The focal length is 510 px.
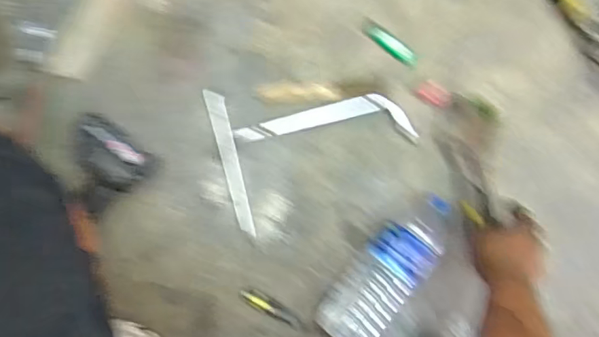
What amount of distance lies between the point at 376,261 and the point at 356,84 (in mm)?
269

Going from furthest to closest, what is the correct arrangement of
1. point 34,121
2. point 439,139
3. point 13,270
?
point 439,139 → point 34,121 → point 13,270

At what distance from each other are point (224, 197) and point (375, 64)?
0.308m

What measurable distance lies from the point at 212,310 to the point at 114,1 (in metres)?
0.483

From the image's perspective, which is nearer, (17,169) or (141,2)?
(17,169)

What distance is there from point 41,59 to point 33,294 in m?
0.417

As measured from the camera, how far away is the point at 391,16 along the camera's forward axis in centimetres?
82.1

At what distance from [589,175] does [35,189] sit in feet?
2.667

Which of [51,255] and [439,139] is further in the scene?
[439,139]

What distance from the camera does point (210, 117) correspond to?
761mm

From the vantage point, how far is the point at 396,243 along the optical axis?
2.454ft

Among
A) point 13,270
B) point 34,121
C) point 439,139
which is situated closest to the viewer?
point 13,270

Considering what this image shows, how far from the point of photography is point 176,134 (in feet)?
2.505

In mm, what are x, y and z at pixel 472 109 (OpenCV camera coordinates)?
(266, -92, 825)

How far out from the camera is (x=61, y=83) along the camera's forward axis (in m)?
0.720

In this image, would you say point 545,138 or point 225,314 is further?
point 545,138

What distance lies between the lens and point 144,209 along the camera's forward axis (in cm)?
74.1

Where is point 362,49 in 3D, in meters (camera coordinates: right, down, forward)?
(0.095, -0.183, 0.800)

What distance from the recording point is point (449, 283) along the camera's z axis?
2.588 feet

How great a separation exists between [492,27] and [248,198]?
0.487 meters

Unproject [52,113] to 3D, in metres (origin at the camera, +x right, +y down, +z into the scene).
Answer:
(-0.360, -0.080, 0.715)

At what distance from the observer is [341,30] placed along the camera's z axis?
799 mm

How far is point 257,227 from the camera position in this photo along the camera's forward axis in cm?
77.5
